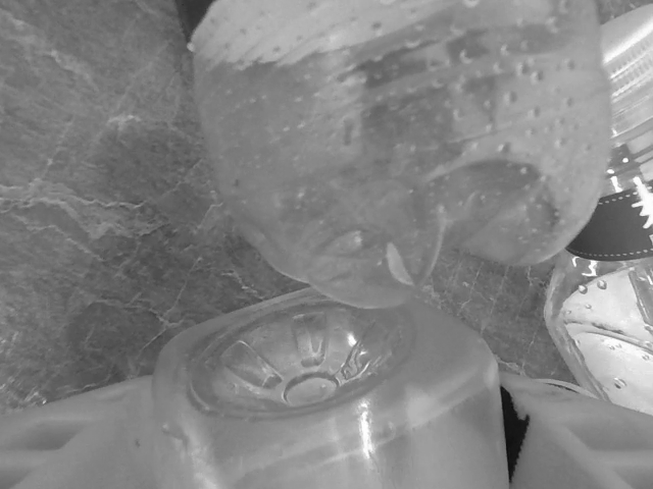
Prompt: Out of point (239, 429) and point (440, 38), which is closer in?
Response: point (440, 38)

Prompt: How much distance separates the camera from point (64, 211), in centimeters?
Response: 8.5 cm

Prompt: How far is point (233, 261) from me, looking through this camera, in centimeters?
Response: 9.9 cm

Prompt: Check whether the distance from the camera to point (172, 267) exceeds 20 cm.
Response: nope

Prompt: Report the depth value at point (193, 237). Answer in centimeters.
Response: 9.5 cm

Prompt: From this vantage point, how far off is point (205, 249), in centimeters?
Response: 9.6 cm

